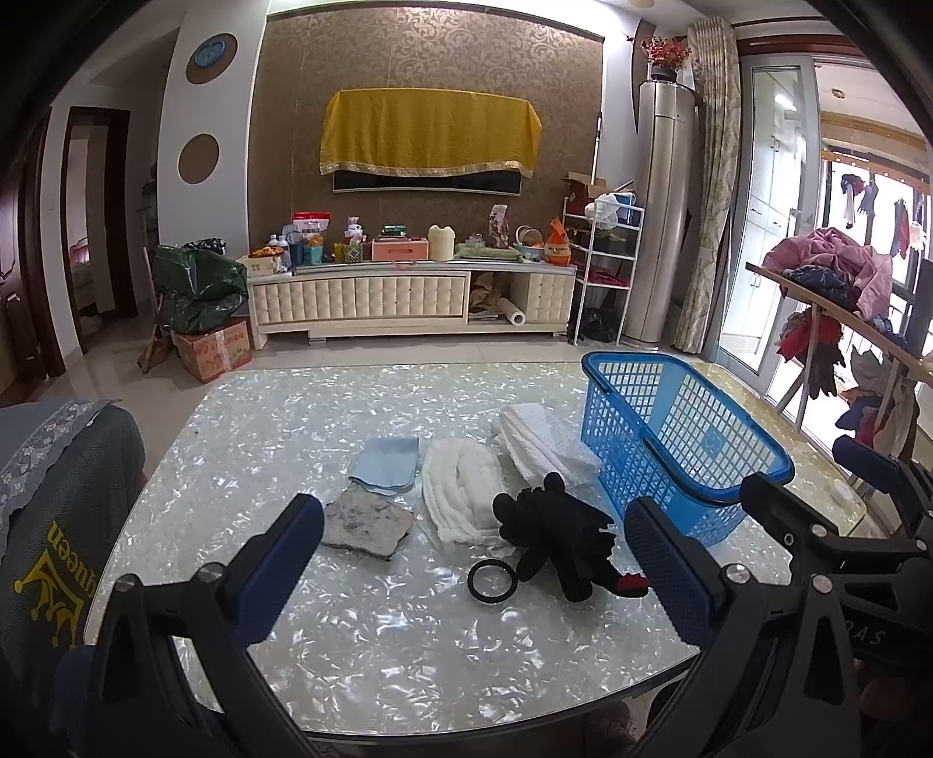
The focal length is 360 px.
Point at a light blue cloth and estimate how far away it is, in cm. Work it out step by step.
Location: (389, 463)
Edge pixels: (351, 466), (417, 466)
Span in the image = 417 − 351 = 66 px
Real span ≈ 8.0 cm
Distance = focal length × real span ÷ span in the image = 360 × 8.0 ÷ 66 = 43.6 cm
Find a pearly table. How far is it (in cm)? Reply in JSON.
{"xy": [304, 420], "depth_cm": 48.3}
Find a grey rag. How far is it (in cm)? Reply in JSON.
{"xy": [364, 521], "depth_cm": 33.8}
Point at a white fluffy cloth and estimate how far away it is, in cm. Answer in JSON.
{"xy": [463, 490], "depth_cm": 36.7}
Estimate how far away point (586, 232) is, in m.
1.683
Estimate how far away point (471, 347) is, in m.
1.749
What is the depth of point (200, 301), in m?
1.276
